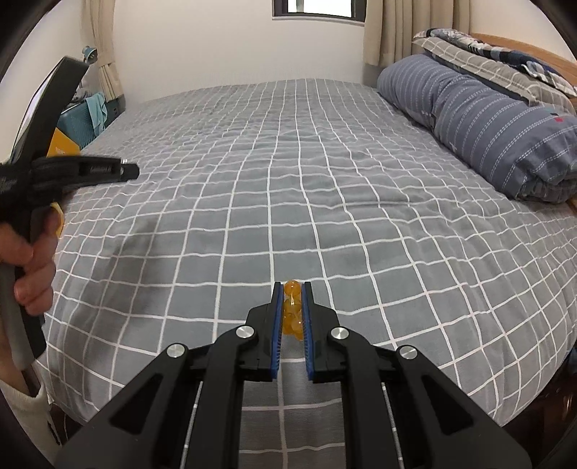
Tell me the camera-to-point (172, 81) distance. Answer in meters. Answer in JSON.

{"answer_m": 0.902}

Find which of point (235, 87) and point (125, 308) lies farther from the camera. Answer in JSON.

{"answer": "point (235, 87)"}

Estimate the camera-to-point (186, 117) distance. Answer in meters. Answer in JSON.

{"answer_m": 0.735}

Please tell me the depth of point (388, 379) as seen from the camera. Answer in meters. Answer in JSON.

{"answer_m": 0.062}

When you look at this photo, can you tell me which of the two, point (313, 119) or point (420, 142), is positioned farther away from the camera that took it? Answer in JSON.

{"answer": "point (313, 119)"}

